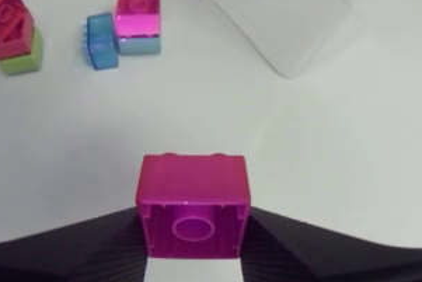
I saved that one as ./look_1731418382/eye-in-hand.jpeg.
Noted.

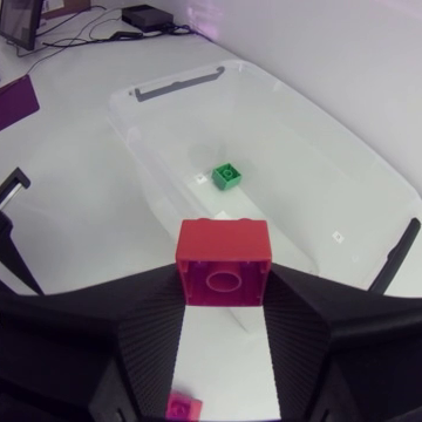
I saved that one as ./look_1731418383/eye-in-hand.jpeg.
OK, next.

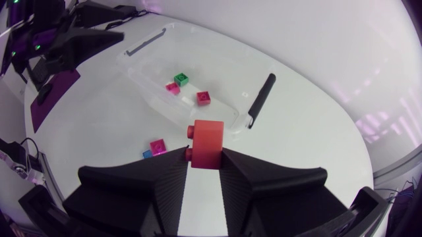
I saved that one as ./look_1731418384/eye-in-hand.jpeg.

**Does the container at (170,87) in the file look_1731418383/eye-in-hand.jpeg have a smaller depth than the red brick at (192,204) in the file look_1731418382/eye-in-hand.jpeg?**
Nope.

